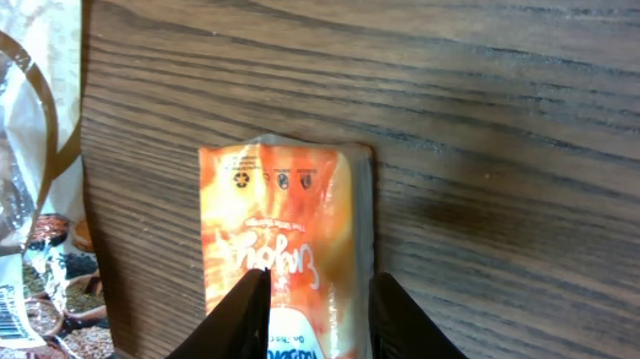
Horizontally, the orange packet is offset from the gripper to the left.
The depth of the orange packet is 111 millimeters.
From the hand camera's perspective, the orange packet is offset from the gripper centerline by 14 millimeters up.
